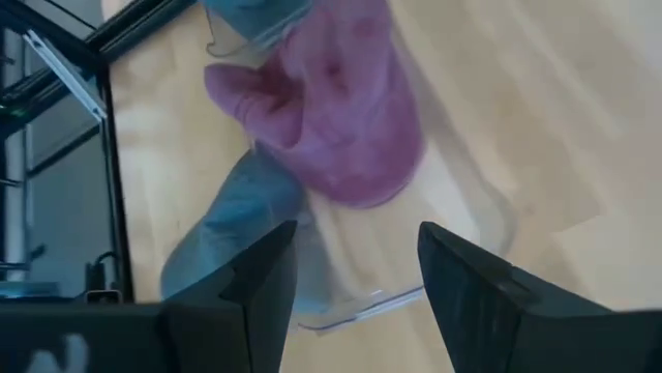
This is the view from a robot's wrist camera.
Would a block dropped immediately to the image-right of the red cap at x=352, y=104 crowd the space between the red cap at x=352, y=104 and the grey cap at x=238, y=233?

no

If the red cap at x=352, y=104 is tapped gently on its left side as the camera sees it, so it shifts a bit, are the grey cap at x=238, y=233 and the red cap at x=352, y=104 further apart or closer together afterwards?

further apart

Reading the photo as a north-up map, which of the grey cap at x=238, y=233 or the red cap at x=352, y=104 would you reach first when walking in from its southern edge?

the grey cap

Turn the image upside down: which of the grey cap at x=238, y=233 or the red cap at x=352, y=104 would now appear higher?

the grey cap

